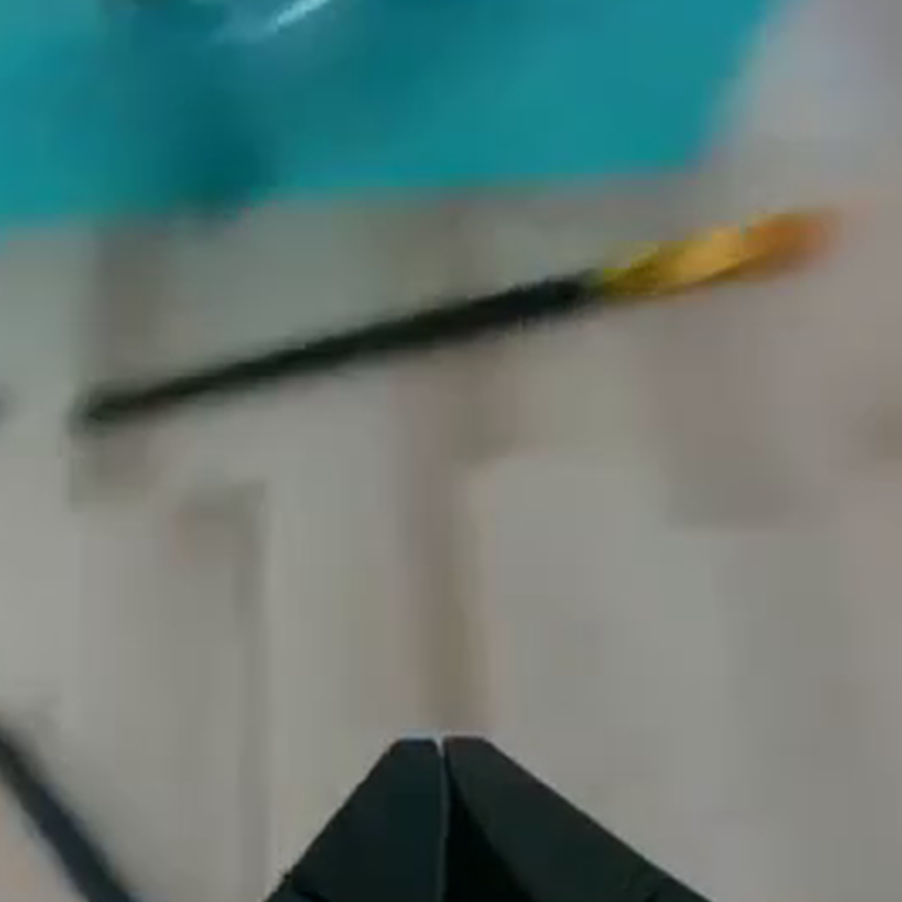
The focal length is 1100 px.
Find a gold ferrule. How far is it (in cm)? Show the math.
Location: (686, 262)
Endpoints: (596, 283), (830, 230)
Size in the image = sqrt((830 - 596)^2 + (283 - 230)^2) = 240 px
True size: about 6.0 cm
Distance = focal length * true size / size in the image = 1100 * 6.0 / 240 = 27.5 cm
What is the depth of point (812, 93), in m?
0.289
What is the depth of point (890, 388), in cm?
24.4
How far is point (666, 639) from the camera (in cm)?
22.1
